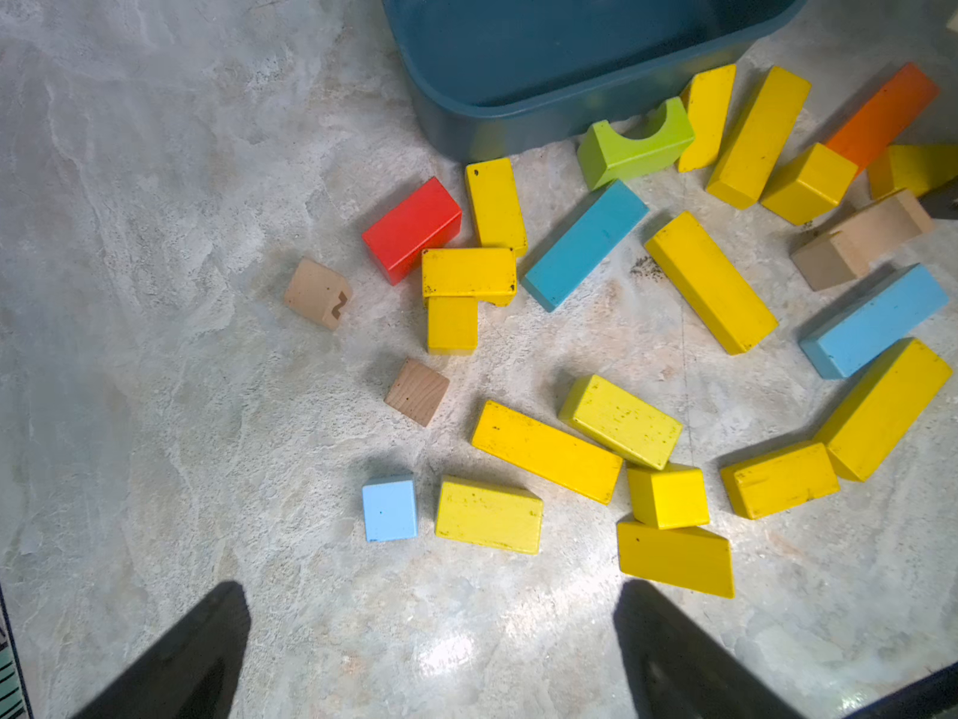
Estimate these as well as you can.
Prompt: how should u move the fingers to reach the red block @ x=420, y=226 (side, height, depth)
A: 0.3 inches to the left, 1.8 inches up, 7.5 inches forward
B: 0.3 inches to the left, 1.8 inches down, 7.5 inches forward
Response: A

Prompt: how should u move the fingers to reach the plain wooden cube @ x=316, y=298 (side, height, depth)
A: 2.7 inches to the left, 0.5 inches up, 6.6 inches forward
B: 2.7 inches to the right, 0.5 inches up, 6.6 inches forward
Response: A

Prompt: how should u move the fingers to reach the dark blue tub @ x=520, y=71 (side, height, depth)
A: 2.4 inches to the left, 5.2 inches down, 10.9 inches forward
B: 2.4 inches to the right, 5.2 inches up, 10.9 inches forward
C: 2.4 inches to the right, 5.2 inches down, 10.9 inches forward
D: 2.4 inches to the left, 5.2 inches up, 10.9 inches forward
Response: B

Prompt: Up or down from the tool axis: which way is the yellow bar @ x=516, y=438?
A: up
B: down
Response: B

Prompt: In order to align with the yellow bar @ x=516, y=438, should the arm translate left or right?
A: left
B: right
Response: B

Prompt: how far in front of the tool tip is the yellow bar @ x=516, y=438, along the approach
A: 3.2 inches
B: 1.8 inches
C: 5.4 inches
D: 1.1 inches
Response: C

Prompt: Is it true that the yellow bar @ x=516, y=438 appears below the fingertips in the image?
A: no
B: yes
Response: A

